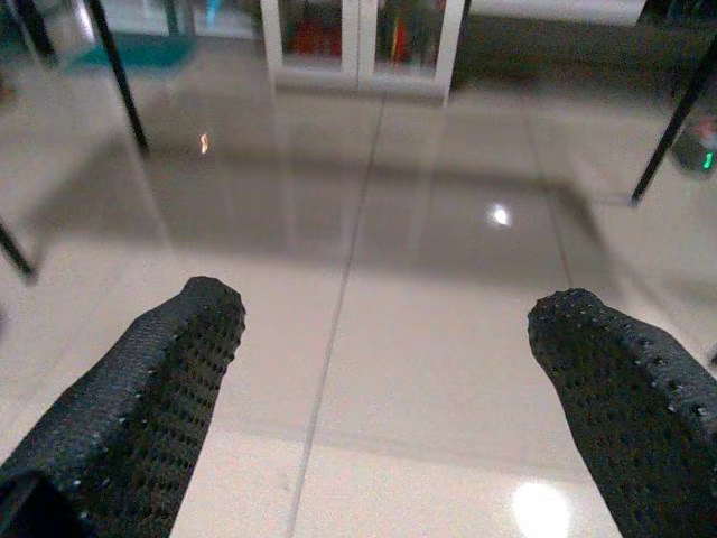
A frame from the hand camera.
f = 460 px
What's the camera depth reading for the surface at column 316, row 466? About 73.9 cm
Can you tell how far the surface at column 567, row 294 is from the camera? About 9.7 cm
How far from the surface at column 575, row 300 is the surface at column 370, row 268? About 97.0 cm
The surface at column 370, row 268 nearer to the lens than the surface at column 683, row 411? No
What is the depth value of the surface at column 575, row 300? About 8.8 cm
In this image, which is closer: the surface at column 683, row 387 or the surface at column 452, row 474? The surface at column 683, row 387
